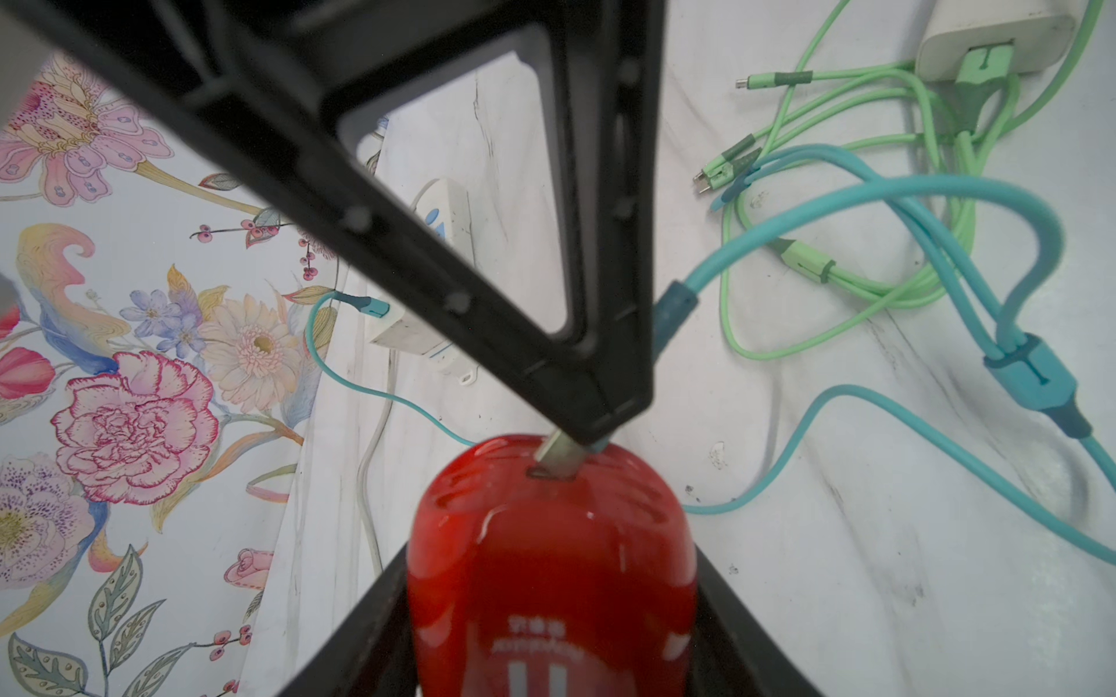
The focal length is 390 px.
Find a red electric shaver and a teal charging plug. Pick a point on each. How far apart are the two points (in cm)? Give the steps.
Red electric shaver: at (542, 518), depth ≈ 6.6 cm
Teal charging plug: at (673, 306), depth ≈ 6.8 cm
Difference in the image plane ≈ 4.0 cm
Depth difference = 6.8 - 6.6 = 0.2 cm
Straight-line distance = √(difference in the image plane² + depth difference²) = √(4.0² + 0.2²) = 4.0 cm
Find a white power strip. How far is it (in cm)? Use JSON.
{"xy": [447, 212], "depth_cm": 37.5}
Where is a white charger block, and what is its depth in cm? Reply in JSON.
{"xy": [995, 35], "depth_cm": 15.5}
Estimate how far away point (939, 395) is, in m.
0.16
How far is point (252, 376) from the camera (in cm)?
50.9
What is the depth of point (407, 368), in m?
0.41
